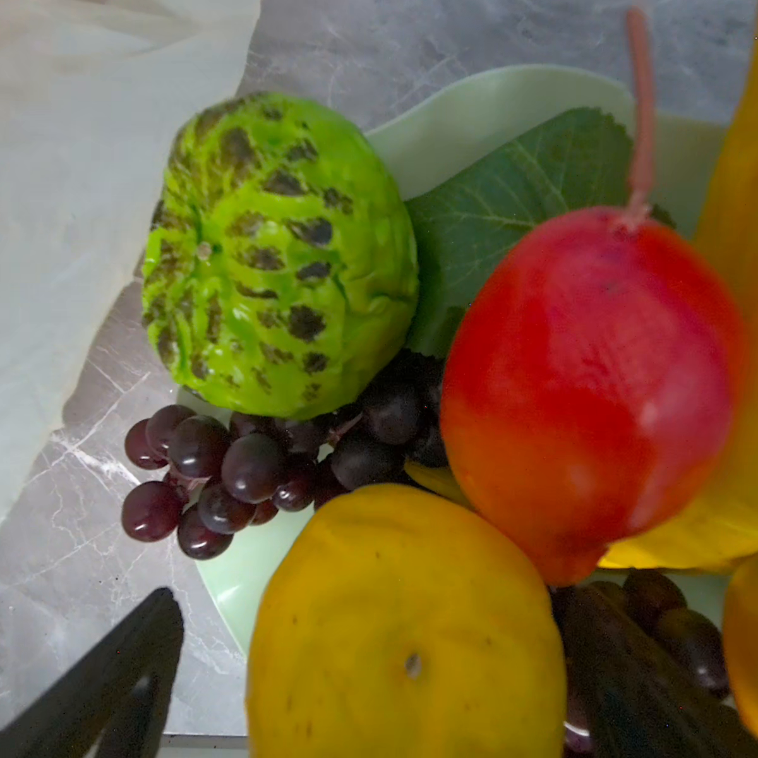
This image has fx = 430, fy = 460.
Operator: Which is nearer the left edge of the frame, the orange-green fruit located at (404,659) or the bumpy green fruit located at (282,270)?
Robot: the bumpy green fruit
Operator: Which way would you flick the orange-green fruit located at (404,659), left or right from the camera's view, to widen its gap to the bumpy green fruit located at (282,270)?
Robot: right
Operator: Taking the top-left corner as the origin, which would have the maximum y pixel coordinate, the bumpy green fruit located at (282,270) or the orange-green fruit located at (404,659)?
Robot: the orange-green fruit
